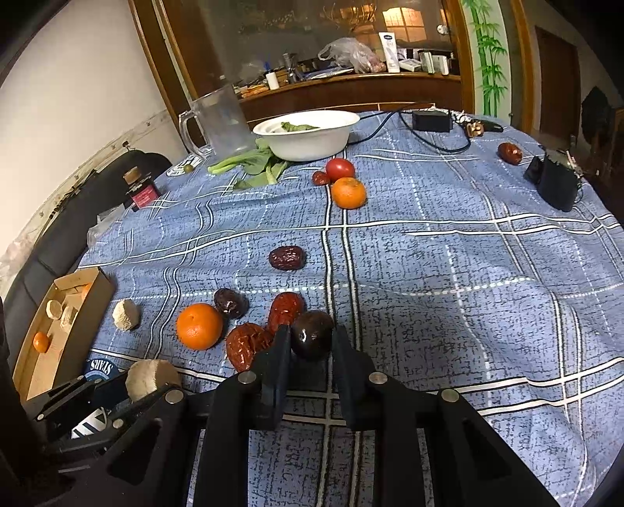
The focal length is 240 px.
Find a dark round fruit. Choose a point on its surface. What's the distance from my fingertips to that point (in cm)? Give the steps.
Where the fingertips would meet: pixel (310, 335), depth ~ 12.9 cm
Dark round fruit: pixel (312, 334), depth ~ 11.5 cm
Forward = object depth - fingertip depth = 11.5 - 12.9 = -1.4 cm
Right of the fingertips ~ 0.1 cm
Down from the fingertips ~ -0.4 cm
Total distance = sqrt(forward**2 + right**2 + down**2) = sqrt((-1.4)**2 + 0.1**2 + (-0.4)**2) = 1.5 cm
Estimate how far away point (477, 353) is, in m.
0.10
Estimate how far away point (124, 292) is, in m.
0.23
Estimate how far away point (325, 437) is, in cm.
10.0
